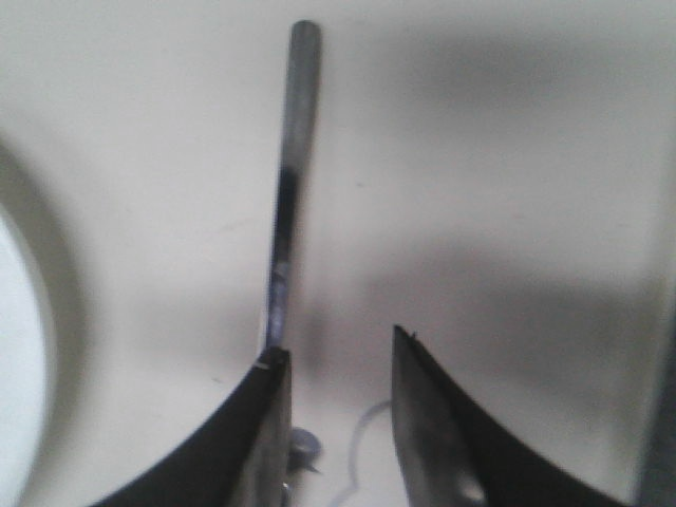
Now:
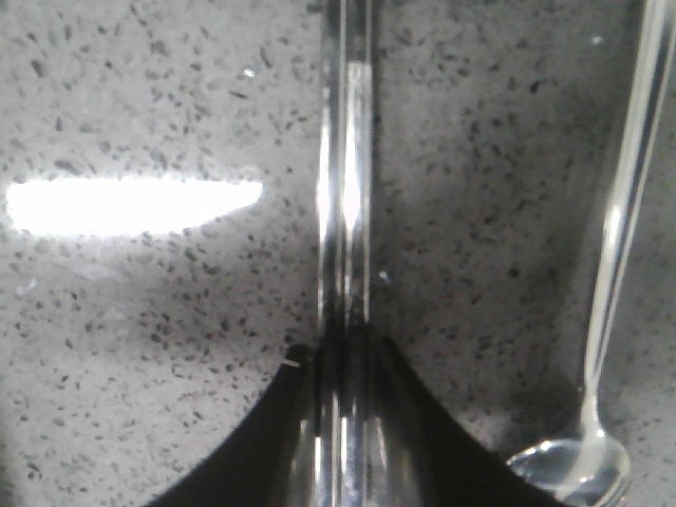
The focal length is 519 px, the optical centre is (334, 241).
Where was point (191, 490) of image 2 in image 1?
on the gripper
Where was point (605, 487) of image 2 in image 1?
out of view
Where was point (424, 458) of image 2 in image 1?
on the gripper
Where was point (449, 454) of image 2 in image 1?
on the gripper
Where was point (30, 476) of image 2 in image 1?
out of view
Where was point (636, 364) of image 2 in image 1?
out of view
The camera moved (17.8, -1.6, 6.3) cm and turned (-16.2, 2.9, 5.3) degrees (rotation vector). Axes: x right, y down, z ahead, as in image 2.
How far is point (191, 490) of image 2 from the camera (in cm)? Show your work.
In image 1: it moves with the camera, so can't triangulate
Estimated depth ≈ 6.4 cm
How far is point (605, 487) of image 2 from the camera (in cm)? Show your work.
In image 1: out of view, so can't triangulate
Estimated depth ≈ 14.1 cm
